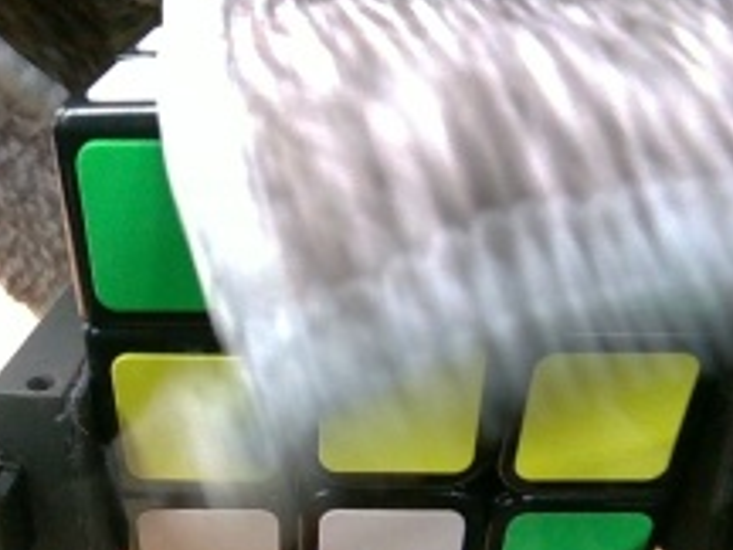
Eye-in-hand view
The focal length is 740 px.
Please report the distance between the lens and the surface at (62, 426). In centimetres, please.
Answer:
7.0 centimetres
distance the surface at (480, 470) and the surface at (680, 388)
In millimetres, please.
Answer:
22 millimetres
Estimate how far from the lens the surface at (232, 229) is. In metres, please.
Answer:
0.076 metres
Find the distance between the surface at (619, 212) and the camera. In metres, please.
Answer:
0.074 metres
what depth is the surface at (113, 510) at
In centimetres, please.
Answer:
8.2 centimetres
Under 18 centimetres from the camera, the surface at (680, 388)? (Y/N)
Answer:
Y
